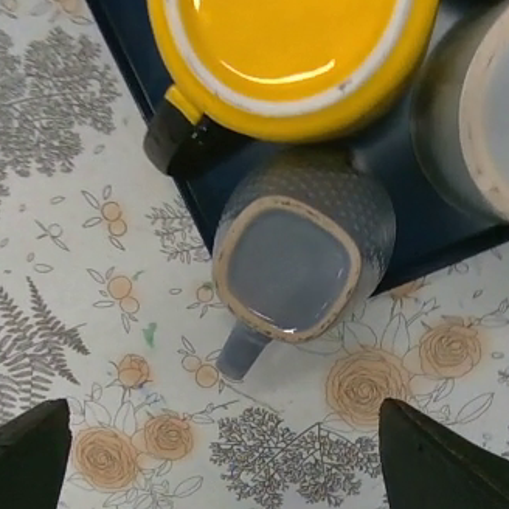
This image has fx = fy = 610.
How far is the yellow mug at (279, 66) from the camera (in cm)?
17.4
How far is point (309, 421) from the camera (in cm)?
29.9
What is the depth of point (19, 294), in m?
0.31
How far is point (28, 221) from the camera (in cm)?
29.8
